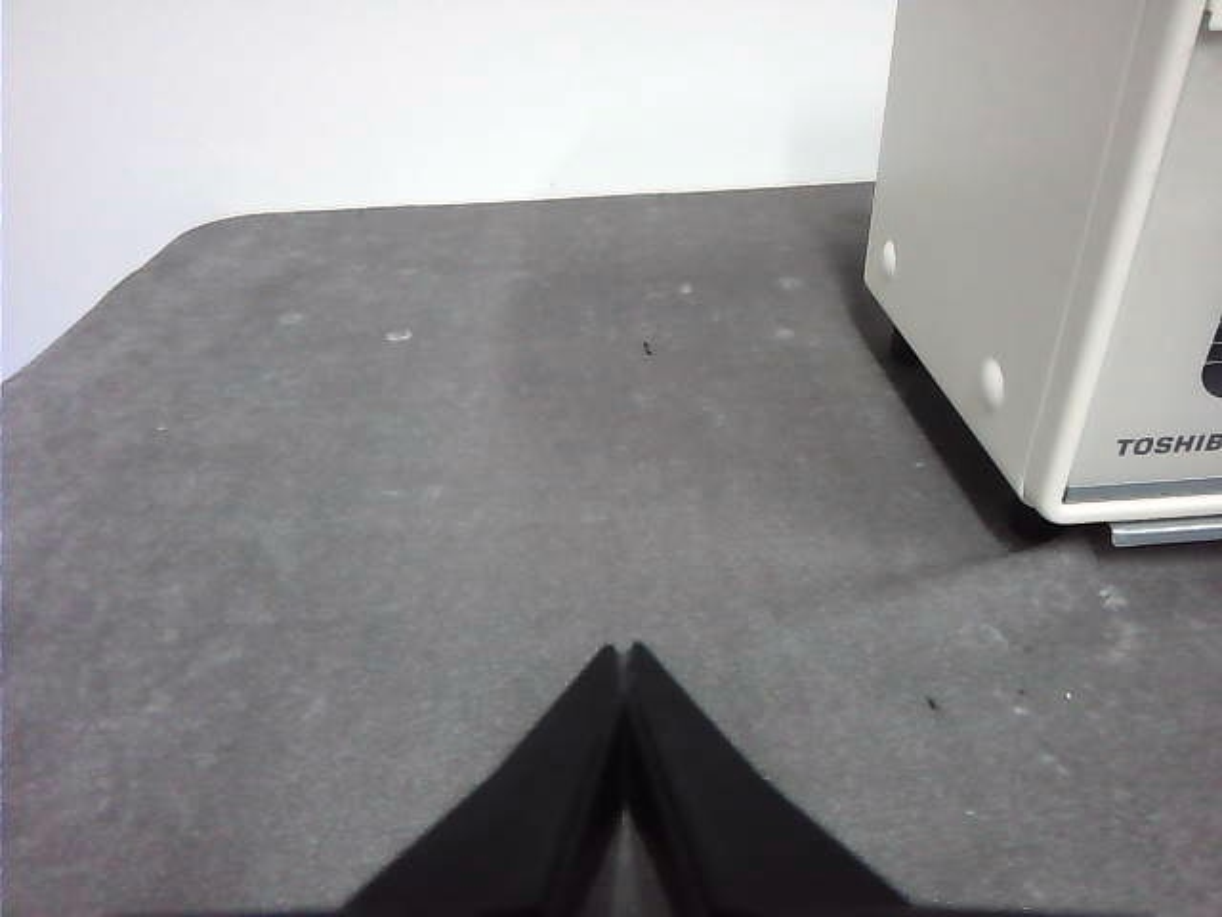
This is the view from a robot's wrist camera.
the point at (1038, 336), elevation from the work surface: 8.5 cm
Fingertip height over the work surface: 11.8 cm
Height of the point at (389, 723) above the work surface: 0.0 cm
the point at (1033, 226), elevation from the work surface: 11.5 cm
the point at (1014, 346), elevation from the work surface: 7.6 cm
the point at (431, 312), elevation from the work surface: 0.0 cm
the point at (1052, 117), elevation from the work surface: 14.7 cm
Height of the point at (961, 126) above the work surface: 13.0 cm
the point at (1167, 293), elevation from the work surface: 10.8 cm
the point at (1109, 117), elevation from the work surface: 15.4 cm
